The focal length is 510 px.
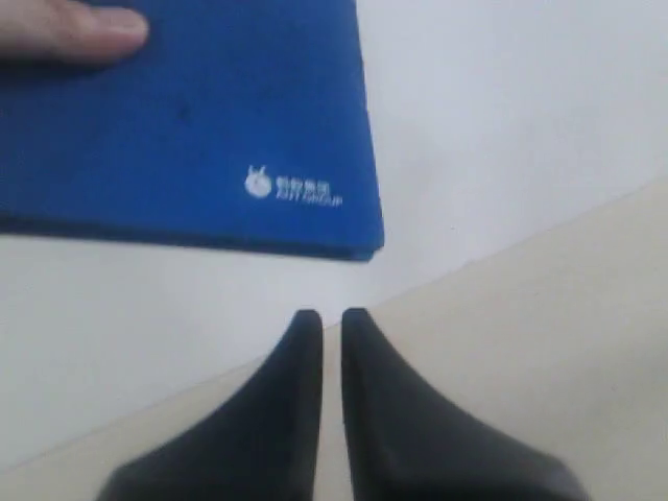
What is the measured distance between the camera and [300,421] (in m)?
0.070

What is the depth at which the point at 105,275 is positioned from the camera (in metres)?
0.570

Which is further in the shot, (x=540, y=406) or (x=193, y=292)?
(x=193, y=292)

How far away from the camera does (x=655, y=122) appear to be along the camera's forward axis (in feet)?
2.502

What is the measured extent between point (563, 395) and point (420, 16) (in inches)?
16.91

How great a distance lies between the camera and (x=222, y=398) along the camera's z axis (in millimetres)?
619

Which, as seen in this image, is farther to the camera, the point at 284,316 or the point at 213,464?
the point at 284,316

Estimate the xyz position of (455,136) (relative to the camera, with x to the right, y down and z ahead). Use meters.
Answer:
(0.158, -0.116, 0.658)

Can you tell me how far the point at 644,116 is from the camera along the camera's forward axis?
0.751m

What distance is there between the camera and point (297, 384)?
0.275 ft

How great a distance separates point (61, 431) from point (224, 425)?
0.672 m

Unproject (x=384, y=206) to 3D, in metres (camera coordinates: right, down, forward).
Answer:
(0.067, -0.027, 0.657)

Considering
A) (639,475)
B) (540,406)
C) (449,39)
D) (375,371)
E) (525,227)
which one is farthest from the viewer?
(525,227)

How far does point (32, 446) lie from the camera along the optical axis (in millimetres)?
617

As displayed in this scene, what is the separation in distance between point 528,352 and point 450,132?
0.916ft

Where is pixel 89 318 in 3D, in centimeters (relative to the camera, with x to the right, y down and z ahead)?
(-27.3, 10.3, 58.2)

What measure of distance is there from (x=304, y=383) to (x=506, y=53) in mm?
650

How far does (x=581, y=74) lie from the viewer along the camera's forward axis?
2.264 ft

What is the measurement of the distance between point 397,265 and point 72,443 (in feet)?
1.480

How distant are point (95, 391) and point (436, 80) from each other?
553 millimetres

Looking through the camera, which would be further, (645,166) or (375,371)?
(645,166)

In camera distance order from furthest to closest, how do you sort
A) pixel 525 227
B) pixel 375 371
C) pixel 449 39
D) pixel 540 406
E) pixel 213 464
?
pixel 525 227, pixel 449 39, pixel 540 406, pixel 375 371, pixel 213 464

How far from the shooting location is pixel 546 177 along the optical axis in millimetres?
731
